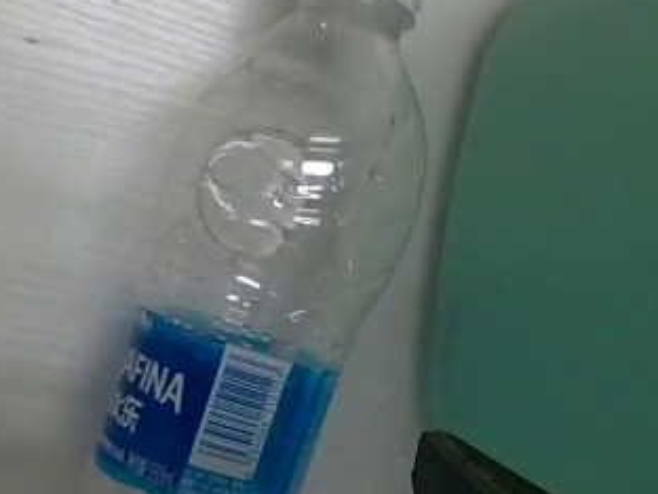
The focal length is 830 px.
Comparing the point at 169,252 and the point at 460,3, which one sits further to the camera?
the point at 460,3

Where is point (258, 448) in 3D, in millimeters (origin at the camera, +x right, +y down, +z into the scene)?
(-17, 49, 197)

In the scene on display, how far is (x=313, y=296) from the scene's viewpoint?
0.731 feet

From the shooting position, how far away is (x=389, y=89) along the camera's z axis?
235 mm

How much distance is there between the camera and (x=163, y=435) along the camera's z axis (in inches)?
7.64

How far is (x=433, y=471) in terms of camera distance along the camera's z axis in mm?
137

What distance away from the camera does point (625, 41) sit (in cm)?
20.9

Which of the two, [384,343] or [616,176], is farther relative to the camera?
[384,343]

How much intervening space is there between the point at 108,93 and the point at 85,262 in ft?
0.156

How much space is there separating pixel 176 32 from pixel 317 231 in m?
0.070

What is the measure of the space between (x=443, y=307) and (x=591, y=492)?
82 millimetres

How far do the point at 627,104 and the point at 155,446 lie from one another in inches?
5.32

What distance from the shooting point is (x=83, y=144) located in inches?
9.03

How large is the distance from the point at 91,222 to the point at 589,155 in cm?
13.1

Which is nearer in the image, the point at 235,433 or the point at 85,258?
the point at 235,433

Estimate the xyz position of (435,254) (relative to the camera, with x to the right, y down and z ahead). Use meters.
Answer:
(0.033, 0.003, 0.273)

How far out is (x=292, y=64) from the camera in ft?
0.772

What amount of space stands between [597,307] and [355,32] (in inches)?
3.70

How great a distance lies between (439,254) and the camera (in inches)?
10.77

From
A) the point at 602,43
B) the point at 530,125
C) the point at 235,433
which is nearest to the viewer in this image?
the point at 235,433

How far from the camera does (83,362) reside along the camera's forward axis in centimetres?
23.4

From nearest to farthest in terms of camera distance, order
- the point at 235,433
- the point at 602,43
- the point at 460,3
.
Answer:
the point at 235,433, the point at 602,43, the point at 460,3

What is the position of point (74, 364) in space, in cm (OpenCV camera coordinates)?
(-7.4, 3.4, 23.3)
